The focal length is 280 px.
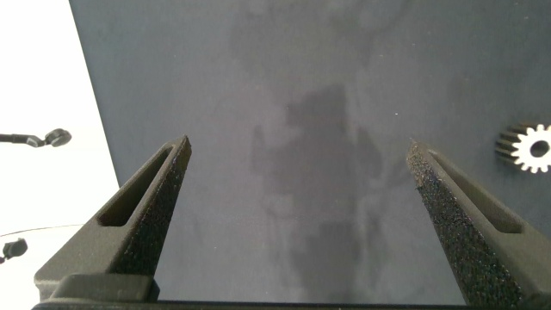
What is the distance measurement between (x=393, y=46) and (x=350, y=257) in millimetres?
227

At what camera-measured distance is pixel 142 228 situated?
0.079m

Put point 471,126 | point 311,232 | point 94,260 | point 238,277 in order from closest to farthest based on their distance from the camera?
1. point 94,260
2. point 471,126
3. point 311,232
4. point 238,277

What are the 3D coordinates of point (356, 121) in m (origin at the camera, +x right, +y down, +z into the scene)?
(0.082, -0.033, 0.283)

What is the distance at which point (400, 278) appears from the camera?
311 mm

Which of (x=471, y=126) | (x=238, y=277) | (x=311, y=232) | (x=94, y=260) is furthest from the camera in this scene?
(x=238, y=277)

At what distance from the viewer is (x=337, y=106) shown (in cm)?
28.2

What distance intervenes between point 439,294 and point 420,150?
278 mm

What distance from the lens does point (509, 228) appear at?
3.21 inches

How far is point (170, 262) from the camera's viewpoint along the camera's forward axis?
35.3 centimetres

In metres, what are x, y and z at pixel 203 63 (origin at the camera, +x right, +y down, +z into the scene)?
(-0.075, -0.096, 0.292)

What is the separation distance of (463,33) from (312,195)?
21.0cm

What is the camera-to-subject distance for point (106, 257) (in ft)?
0.220

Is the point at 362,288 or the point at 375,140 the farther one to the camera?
the point at 362,288

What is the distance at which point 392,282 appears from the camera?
1.031 feet

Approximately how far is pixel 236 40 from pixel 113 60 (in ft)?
0.464

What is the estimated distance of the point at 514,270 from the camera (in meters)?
0.067

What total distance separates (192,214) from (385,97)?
0.251 m

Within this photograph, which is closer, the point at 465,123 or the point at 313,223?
the point at 465,123

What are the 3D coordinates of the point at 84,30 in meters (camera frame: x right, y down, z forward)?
(-0.208, -0.136, 0.302)

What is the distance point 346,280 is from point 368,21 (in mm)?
277

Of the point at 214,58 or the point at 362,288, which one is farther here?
the point at 362,288

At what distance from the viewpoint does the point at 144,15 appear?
0.950 ft
